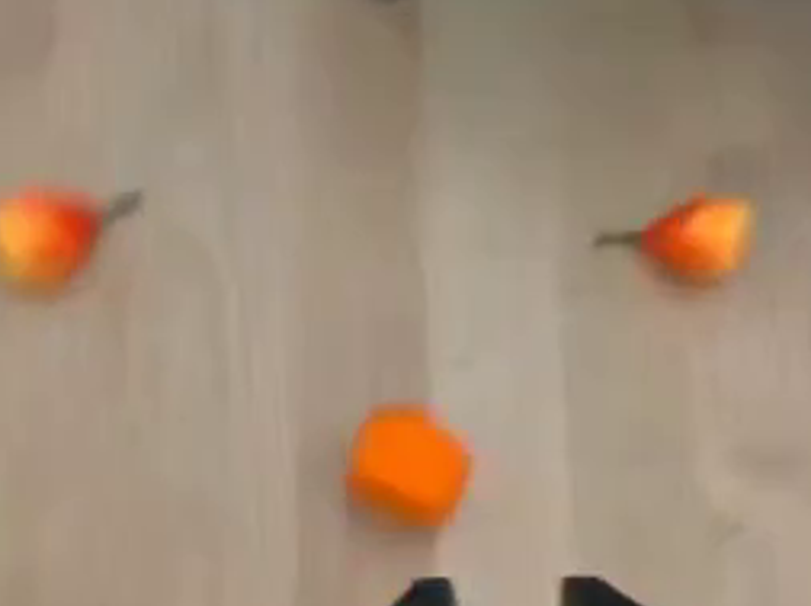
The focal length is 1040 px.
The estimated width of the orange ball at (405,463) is 4 centimeters.
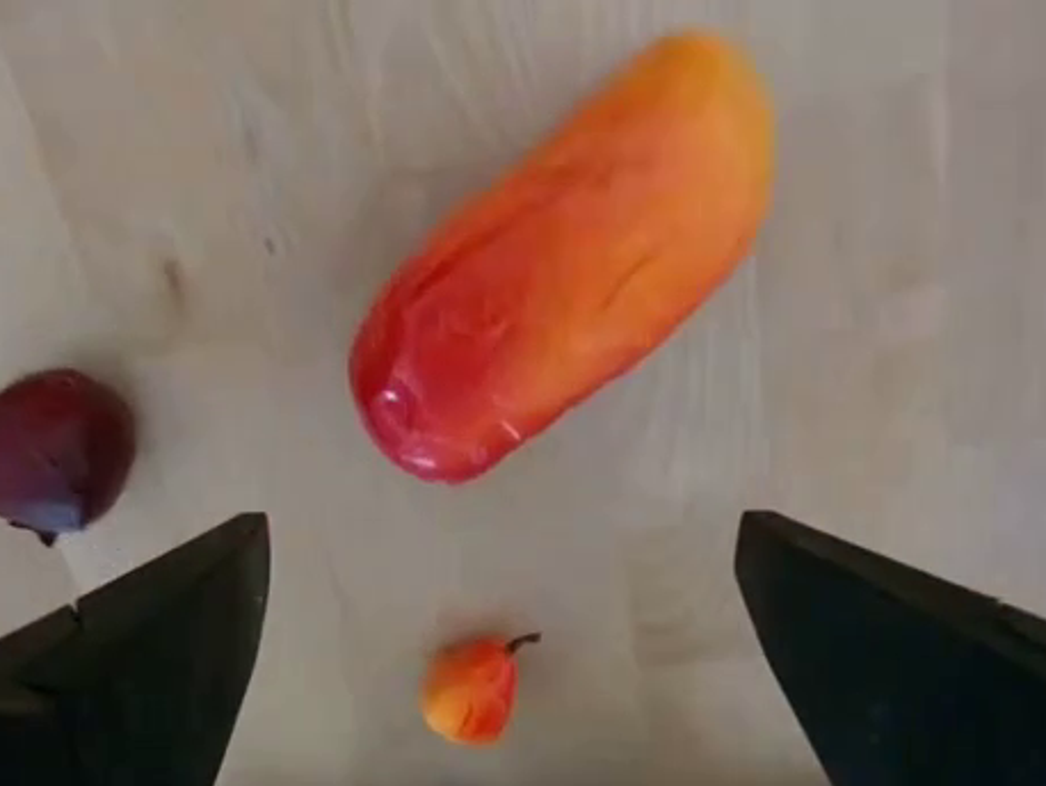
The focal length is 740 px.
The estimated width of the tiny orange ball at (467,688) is 3 centimeters.
